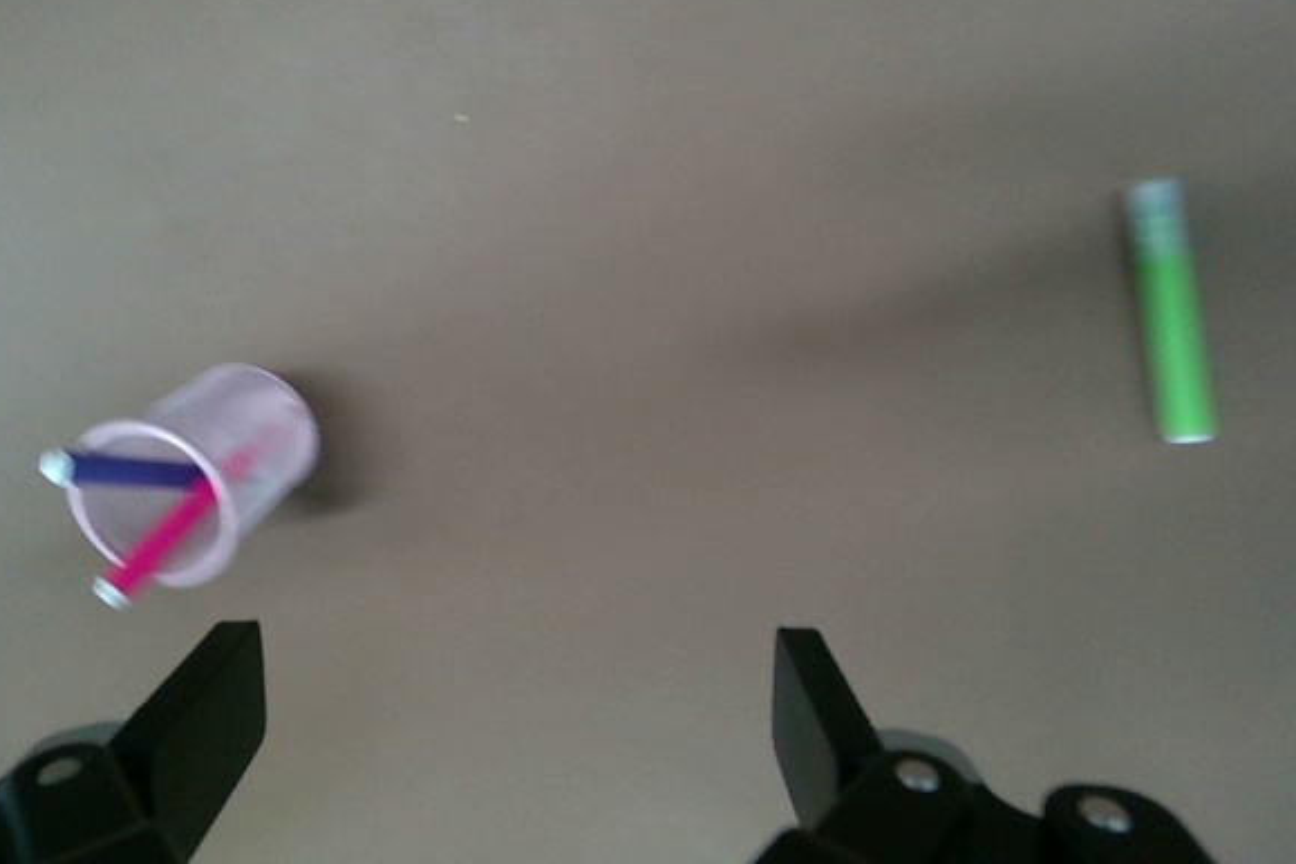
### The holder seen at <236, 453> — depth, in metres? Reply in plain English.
From the viewpoint of this photo, the holder seen at <236, 453> is 0.443 metres away.

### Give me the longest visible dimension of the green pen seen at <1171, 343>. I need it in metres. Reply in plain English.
The true length of the green pen seen at <1171, 343>, not its pixel size, is 0.133 metres.

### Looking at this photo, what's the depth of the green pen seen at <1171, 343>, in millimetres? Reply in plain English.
The depth of the green pen seen at <1171, 343> is 412 millimetres.

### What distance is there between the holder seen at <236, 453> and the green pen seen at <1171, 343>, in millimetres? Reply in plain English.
The green pen seen at <1171, 343> lies at a distance from the holder seen at <236, 453> of about 465 millimetres.

